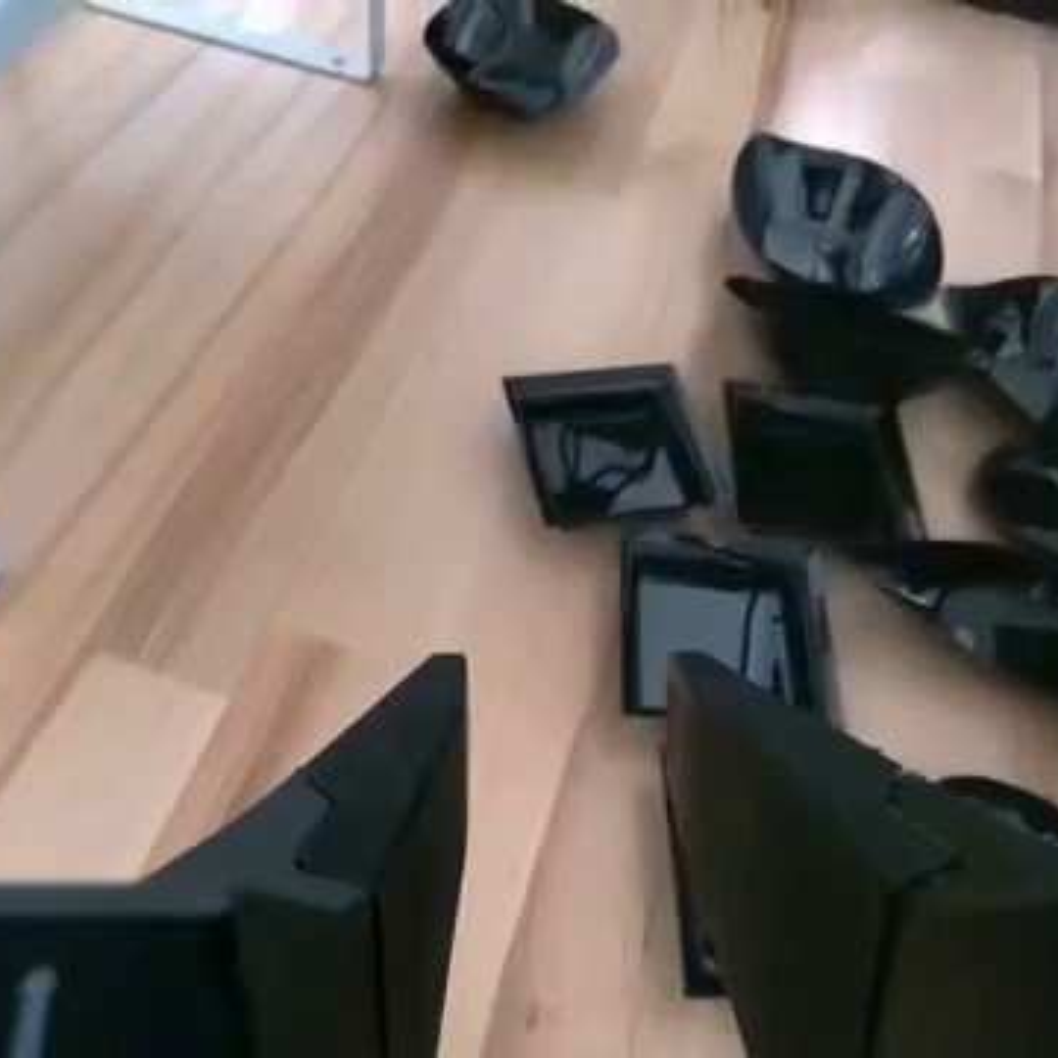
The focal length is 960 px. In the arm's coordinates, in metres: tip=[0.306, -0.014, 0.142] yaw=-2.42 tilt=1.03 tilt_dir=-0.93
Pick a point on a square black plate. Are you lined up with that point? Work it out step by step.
Square black plate: at (606, 436)
Where the gripper would land if it went straight down: (452, 1009)
Error right in the picture ≈ 0.045 m
Error up in the picture ≈ 0.174 m
Picture right, in the arm's axes = (cos(yaw), sin(yaw)) = (cos(-2.42), sin(-2.42)) = (-0.751, -0.661)
Picture up, in the arm's axes = (-sin(yaw), cos(yaw)) = (0.661, -0.751)
Move = error right · picture right + error up · picture up = 0.045 · (-0.751, -0.661) + 0.174 · (0.661, -0.751) = (0.081, -0.160) m
Goal = tip + move = (0.306, -0.014) + (0.081, -0.160) = (0.387, -0.174) m
Length of the move = √(0.081² + (-0.160)²) = 0.179 m
Lined up (within 0.02 m)? 0.179 ≥ 0.02, so no
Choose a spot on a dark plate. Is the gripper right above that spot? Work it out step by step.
Dark plate: at (836, 218)
Where the gripper would land if it went straight down: (452, 1009)
Error right in the picture ≈ 0.150 m
Error up in the picture ≈ 0.299 m
Picture right, in the arm's axes = (cos(yaw), sin(yaw)) = (cos(-2.42), sin(-2.42)) = (-0.751, -0.661)
Picture up, in the arm's axes = (-sin(yaw), cos(yaw)) = (0.661, -0.751)
Move = error right · picture right + error up · picture up = 0.150 · (-0.751, -0.661) + 0.299 · (0.661, -0.751) = (0.085, -0.324) m
Goal = tip + move = (0.306, -0.014) + (0.085, -0.324) = (0.391, -0.338) m
Length of the move = √(0.085² + (-0.324)²) = 0.335 m
Lined up (within 0.02 m)? 0.335 ≥ 0.02, so no
